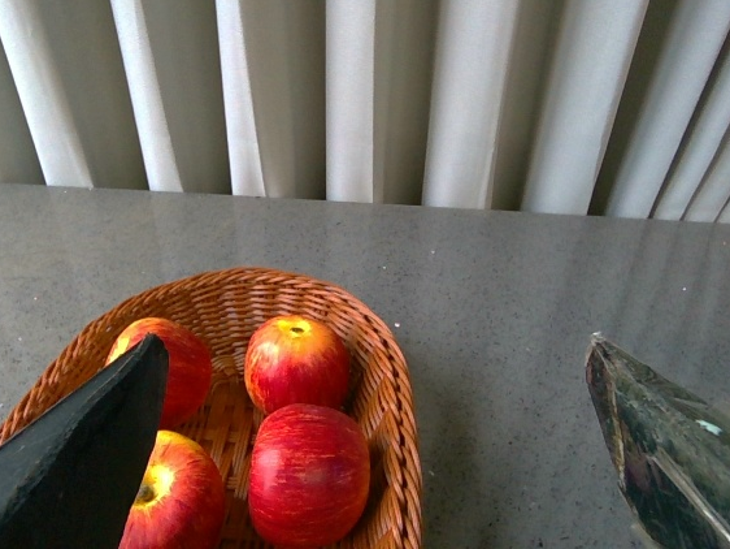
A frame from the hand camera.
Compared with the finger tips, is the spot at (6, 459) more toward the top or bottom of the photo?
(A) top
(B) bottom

B

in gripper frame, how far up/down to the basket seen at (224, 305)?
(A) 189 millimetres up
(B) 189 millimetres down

B

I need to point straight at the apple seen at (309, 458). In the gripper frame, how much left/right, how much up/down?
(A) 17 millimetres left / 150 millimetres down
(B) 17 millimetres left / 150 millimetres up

A

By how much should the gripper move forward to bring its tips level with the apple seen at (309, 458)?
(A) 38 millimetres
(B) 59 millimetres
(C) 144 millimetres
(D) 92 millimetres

D

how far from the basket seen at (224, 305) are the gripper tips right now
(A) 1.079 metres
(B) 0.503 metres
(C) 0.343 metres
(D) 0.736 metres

C

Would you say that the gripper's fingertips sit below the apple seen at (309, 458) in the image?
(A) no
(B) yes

A

